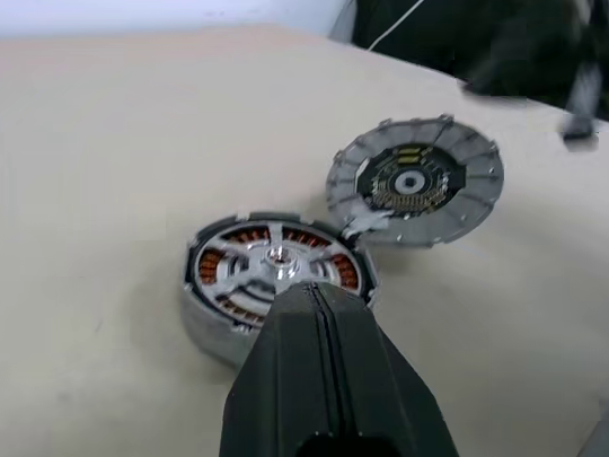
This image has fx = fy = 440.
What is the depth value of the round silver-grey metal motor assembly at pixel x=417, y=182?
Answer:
About 238 millimetres from the camera.
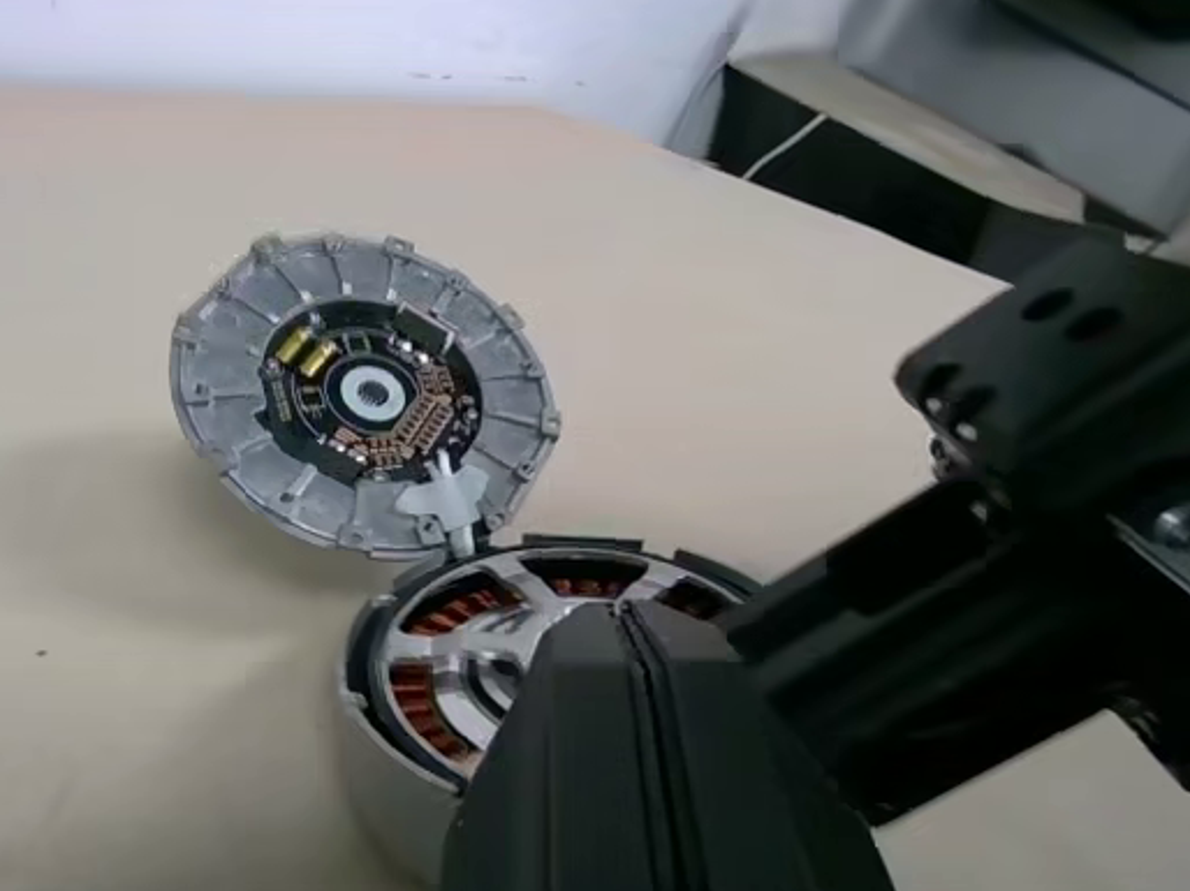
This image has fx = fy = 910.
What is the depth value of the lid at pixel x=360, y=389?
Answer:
About 200 millimetres from the camera.
